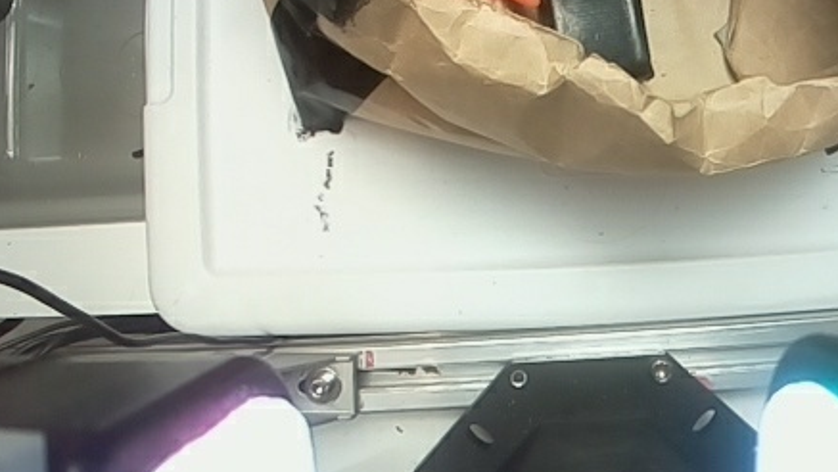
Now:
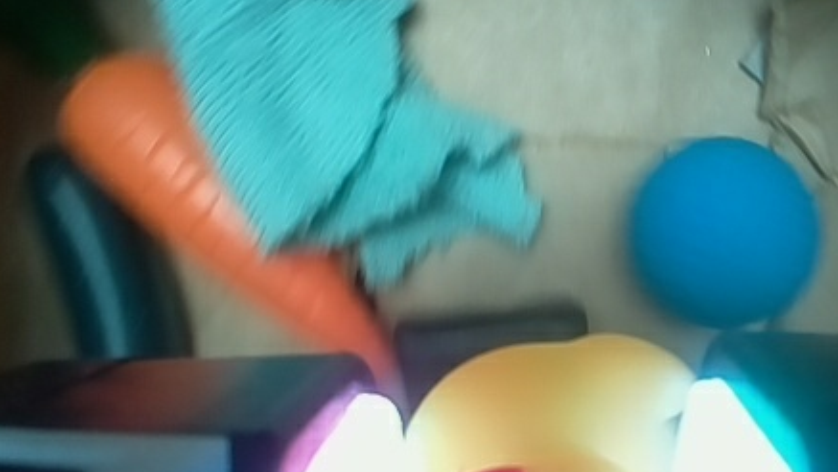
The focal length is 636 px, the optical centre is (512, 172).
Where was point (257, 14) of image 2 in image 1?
out of view
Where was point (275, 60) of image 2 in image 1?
out of view
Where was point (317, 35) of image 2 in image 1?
out of view
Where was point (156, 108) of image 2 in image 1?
out of view
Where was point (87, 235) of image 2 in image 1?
out of view
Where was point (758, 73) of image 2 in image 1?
out of view
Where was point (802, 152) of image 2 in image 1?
out of view
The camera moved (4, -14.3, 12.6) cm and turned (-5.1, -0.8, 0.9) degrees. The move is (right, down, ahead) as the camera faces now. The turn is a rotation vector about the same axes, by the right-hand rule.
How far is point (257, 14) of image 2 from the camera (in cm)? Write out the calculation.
In image 1: out of view, so can't triangulate
Depth ≈ 12.3 cm
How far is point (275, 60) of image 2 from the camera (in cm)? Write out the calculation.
In image 1: out of view, so can't triangulate
Depth ≈ 12.3 cm
